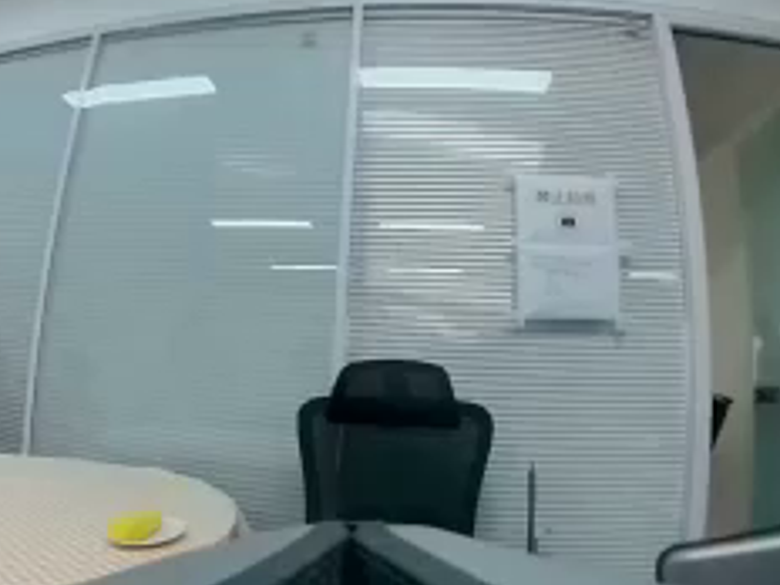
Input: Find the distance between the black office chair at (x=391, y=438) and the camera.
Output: The camera is separated from the black office chair at (x=391, y=438) by 1.288 meters.
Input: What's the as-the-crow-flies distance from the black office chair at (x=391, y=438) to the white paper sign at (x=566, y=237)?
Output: The distance of the black office chair at (x=391, y=438) from the white paper sign at (x=566, y=237) is about 0.804 meters.
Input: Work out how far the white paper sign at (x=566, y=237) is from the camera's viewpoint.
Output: Relative to the camera, the white paper sign at (x=566, y=237) sits at a depth of 1.467 meters.
